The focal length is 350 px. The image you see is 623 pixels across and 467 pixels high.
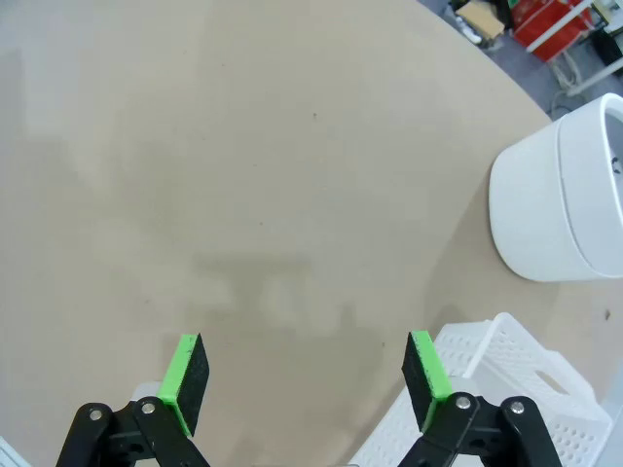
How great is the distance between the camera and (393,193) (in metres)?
0.27

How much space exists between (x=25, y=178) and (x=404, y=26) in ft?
1.23

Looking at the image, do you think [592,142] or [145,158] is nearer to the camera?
[592,142]

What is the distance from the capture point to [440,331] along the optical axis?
265 millimetres

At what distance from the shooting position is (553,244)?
22.0cm

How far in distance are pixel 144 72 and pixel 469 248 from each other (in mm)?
311

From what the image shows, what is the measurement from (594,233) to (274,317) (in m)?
0.23

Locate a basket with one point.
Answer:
(515, 355)

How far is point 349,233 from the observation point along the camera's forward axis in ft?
0.86

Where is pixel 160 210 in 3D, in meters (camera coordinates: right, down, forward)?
(-0.108, -0.023, 0.238)

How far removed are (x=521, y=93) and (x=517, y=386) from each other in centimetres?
30.7

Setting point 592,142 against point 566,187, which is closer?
point 592,142

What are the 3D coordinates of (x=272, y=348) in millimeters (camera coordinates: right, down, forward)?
(-28, 75, 240)

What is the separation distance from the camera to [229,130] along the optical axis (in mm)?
255

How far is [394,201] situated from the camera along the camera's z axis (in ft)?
0.89

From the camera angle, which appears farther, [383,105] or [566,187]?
[383,105]

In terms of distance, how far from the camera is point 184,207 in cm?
24.1

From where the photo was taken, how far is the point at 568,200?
0.19 m
